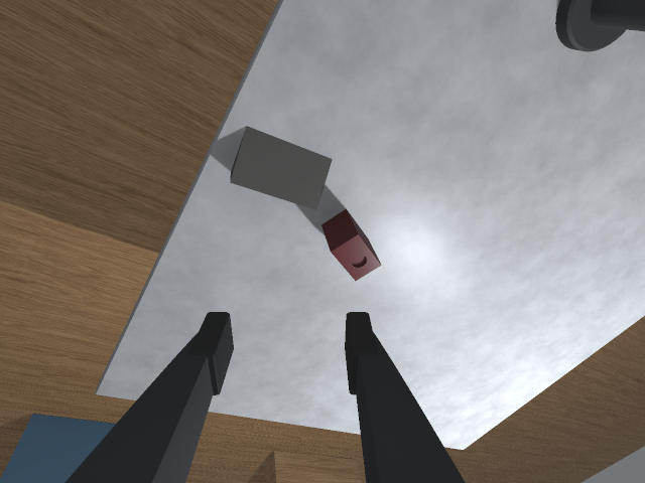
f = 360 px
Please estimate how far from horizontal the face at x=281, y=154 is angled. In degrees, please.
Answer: 27°
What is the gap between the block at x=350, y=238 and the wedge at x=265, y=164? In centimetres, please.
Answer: 4.1 cm
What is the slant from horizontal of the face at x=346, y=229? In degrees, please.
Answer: 90°
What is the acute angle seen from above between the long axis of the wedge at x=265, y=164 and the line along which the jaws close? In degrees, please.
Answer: 24°
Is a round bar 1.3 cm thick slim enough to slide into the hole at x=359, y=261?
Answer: yes
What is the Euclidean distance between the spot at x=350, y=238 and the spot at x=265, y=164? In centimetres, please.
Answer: 13.5 cm
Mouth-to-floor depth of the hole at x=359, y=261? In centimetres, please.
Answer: 0.4 cm
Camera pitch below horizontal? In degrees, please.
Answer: 54°
